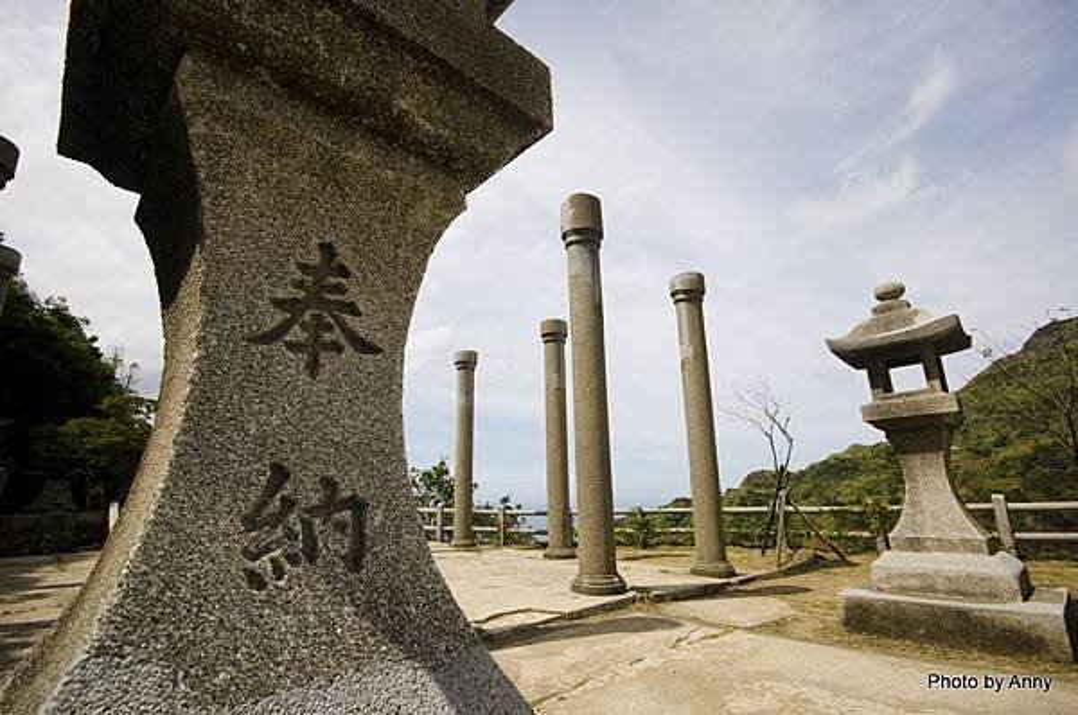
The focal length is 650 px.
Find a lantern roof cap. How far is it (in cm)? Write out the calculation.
Location: (897, 333)
Edge pixels: (827, 340), (962, 327)
Size in pixels = √((962 − 827)² + (340 − 327)²) = 136 px
Real size ≈ 99.9 cm
Depth = focal length × real size ÷ size in pixels = 650 × 99.9 ÷ 136 = 477.5 cm
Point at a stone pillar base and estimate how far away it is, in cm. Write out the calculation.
Location: (953, 575)
Edge pixels: (872, 572), (1028, 581)
Size in pixels = √((1028 − 872)² + (581 − 572)²) = 156 px
Real size ≈ 100.1 cm
Depth = focal length × real size ÷ size in pixels = 650 × 100.1 ÷ 156 = 417.1 cm
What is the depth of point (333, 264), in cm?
200.1
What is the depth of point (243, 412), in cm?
179.0
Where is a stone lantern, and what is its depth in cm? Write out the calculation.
Location: (935, 520)
Edge pixels: (877, 290), (978, 645)
Size in pixels = √((978 − 877)² + (645 − 290)²) = 369 px
Real size ≈ 246.0 cm
Depth = focal length × real size ÷ size in pixels = 650 × 246.0 ÷ 369 = 433.3 cm
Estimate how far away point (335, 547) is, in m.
1.832
